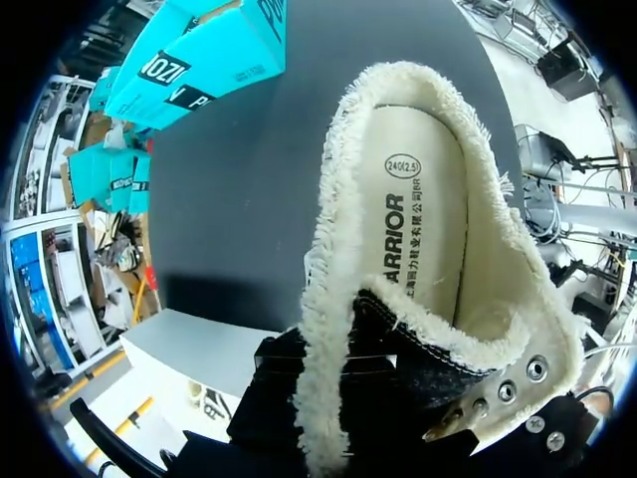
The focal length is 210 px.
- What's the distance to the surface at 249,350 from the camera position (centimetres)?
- 25.0 cm
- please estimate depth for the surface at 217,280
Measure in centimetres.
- 30.6 cm
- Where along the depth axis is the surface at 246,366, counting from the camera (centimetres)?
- 21.3 cm
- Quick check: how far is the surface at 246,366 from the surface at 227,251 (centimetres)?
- 17.0 cm
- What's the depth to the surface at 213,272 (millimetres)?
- 306 mm
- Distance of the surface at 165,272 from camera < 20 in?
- yep
